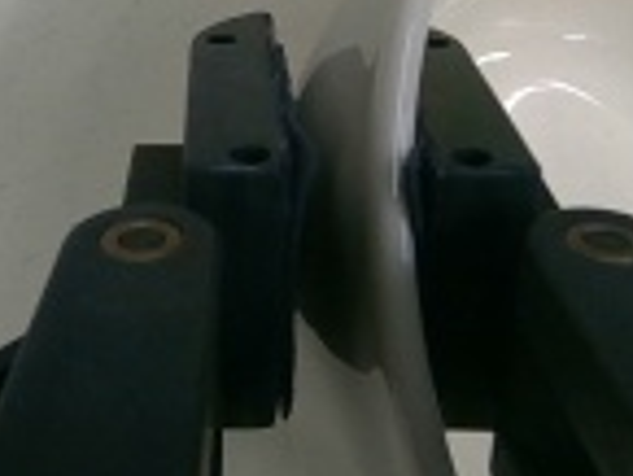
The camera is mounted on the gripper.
the spot at pixel (526, 364)-the spot at pixel (80, 15) closer to camera:
the spot at pixel (526, 364)
additional distance the spot at pixel (15, 203) beyond the spot at pixel (216, 98):
1.9 inches
straight-line distance the spot at pixel (491, 6) to the spot at pixel (526, 364):
3.4 inches
measured depth of the spot at pixel (482, 194):
3.2 inches
camera range to the spot at pixel (491, 6):
5.9 inches
depth reading for the spot at pixel (587, 373):
2.6 inches
the spot at pixel (482, 194) ↔ the spot at pixel (587, 373) distance:
0.8 inches
